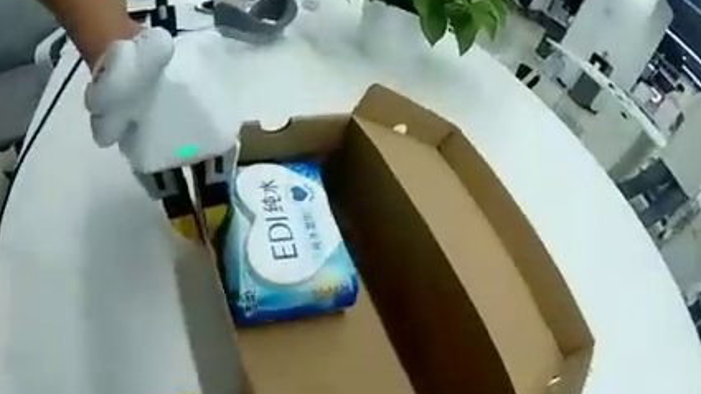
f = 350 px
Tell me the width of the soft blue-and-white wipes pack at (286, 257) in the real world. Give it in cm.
8.9 centimeters
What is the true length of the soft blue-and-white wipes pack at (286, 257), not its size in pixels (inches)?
5.1 inches
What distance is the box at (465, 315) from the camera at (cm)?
22.0 centimeters
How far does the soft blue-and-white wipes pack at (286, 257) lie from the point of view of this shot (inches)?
9.6 inches
